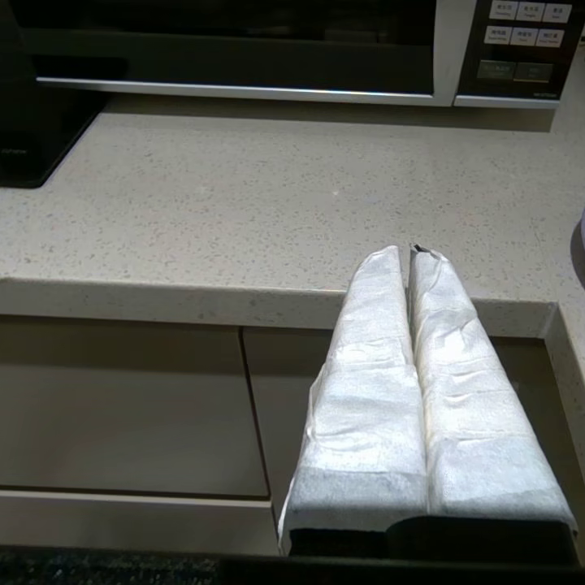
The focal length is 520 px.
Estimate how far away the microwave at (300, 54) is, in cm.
45.4
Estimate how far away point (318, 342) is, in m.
0.39
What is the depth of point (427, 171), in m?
0.46
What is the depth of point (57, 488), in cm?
63.7
